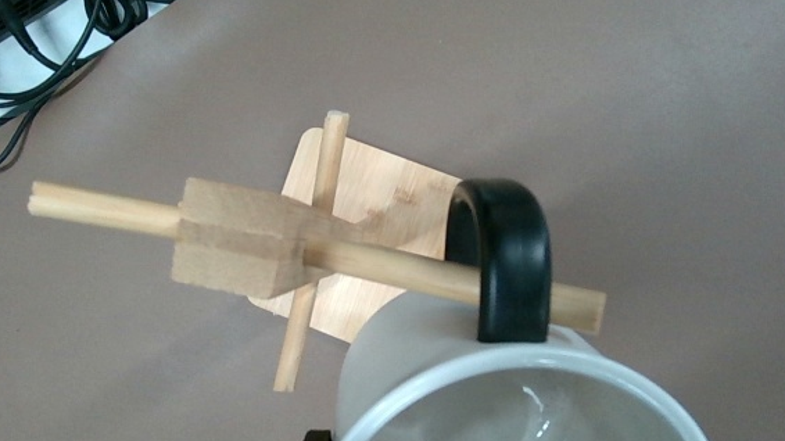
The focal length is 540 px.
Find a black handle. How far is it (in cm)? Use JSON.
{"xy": [508, 258], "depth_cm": 11.7}
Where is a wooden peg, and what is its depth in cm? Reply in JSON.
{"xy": [390, 265], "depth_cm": 14.4}
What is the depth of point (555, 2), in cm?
43.7
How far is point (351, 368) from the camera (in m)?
0.171
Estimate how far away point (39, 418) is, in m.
0.500
